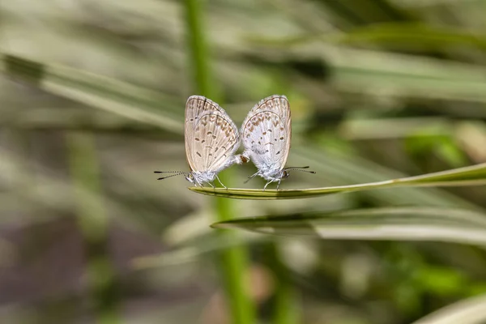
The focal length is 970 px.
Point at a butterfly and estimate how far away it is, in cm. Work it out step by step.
Position in the image: (269, 138)
Endpoints: (266, 188), (267, 97)
Size in pixels = √((267 − 266)² + (188 − 97)²) = 91 px
Real size ≈ 1.4 cm
Depth = focal length × real size ÷ size in pixels = 970 × 1.4 ÷ 91 = 14.9 cm
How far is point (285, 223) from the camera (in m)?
0.135
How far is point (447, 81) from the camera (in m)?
0.201
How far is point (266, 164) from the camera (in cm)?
15.3
